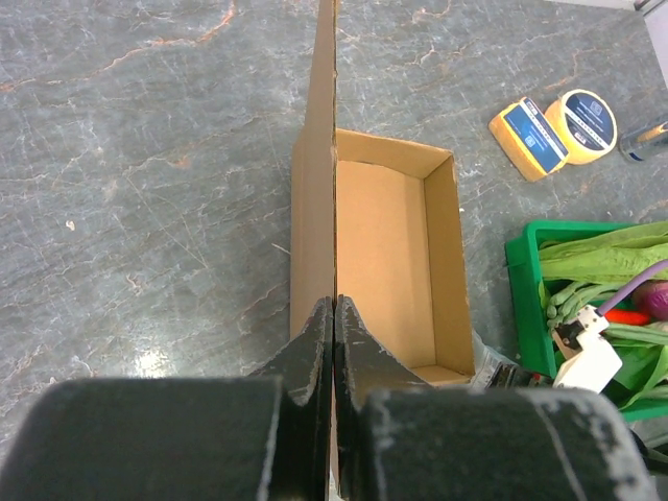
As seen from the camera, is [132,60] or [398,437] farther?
[132,60]

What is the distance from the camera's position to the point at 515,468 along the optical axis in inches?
1.15

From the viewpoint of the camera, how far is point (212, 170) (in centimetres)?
45.6

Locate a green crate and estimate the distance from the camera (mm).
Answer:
[524, 314], 512 mm

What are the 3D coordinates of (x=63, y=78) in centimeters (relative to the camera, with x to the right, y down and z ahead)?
(-29.4, -18.3, 42.9)

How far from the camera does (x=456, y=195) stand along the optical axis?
473mm

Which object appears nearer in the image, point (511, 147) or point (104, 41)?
point (104, 41)

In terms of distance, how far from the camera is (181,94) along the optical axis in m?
0.463

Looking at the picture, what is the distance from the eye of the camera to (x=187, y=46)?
47.7 centimetres

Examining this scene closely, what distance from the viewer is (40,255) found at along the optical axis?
390 millimetres

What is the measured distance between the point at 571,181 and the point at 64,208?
66.5 centimetres

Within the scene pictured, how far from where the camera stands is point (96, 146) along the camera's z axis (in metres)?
0.425

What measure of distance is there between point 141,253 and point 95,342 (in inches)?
3.77

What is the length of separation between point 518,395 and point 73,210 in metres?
0.471

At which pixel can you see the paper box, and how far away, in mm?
[385, 262], 488 mm

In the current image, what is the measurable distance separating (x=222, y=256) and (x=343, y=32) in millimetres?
344

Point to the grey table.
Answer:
[137, 157]

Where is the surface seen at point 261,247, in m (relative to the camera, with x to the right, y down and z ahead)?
(-0.088, -0.004, 0.455)

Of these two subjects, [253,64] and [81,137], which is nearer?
[81,137]

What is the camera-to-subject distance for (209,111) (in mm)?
469
